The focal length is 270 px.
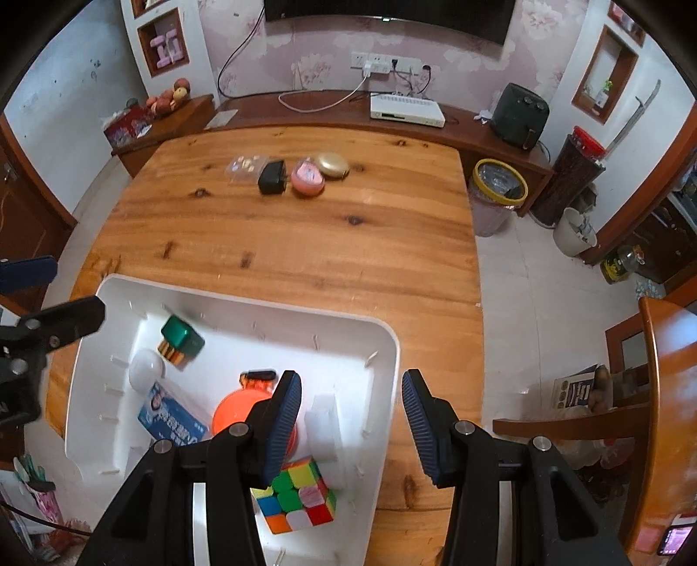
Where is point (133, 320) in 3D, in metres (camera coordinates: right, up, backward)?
(-0.268, -0.015, -0.247)

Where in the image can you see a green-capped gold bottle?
(181, 340)

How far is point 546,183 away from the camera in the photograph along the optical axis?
3.322 feet

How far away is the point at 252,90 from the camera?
103.1cm

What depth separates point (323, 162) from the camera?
34.1 centimetres

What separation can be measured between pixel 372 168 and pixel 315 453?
0.38m

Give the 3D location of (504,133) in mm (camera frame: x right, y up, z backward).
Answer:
(699, 809, -901)

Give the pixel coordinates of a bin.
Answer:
(499, 187)

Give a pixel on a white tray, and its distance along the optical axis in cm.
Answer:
(384, 348), 20.7 cm

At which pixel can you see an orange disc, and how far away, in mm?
(233,412), 200 mm

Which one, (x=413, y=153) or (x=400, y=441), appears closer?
(x=400, y=441)

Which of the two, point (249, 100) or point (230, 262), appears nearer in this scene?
point (230, 262)

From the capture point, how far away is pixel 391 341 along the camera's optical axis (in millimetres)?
187

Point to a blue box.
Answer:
[172,418]

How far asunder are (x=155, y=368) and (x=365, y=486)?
0.24m

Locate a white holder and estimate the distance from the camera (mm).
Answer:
(325, 427), 187 mm

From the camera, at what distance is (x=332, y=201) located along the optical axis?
344 millimetres

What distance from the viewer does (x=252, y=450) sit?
0.231 feet

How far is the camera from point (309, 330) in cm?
22.5

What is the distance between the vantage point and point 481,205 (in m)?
0.98

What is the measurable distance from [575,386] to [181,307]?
47.06 inches

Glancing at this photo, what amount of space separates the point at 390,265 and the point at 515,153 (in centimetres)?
112.8

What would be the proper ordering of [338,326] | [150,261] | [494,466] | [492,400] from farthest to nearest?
[492,400] → [150,261] → [338,326] → [494,466]
